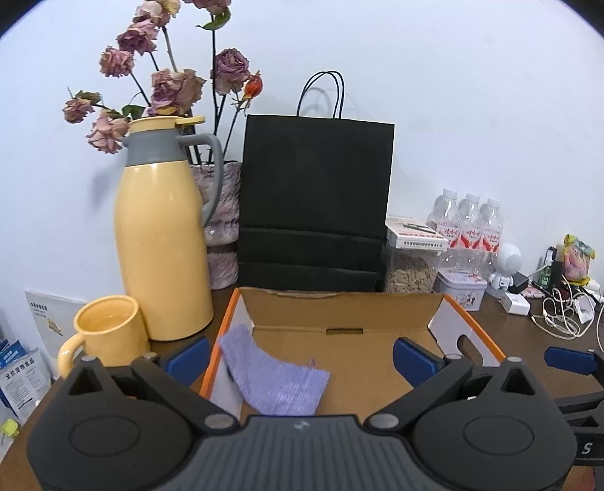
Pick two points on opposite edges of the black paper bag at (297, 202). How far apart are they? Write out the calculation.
Real size ≈ 25.4 cm
Endpoints: (239, 199), (387, 209)
Size in the image = √((387 − 239)² + (209 − 199)²) = 148 px
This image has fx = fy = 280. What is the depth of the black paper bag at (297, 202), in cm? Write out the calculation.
Depth = focal length × real size ÷ size in the image = 280 × 25.4 ÷ 148 = 48.1 cm
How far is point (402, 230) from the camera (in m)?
0.452
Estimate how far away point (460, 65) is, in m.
0.424
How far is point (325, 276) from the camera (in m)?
0.510
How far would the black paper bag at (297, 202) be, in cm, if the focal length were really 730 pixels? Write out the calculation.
Depth = focal length × real size ÷ size in the image = 730 × 25.4 ÷ 148 = 125.3 cm
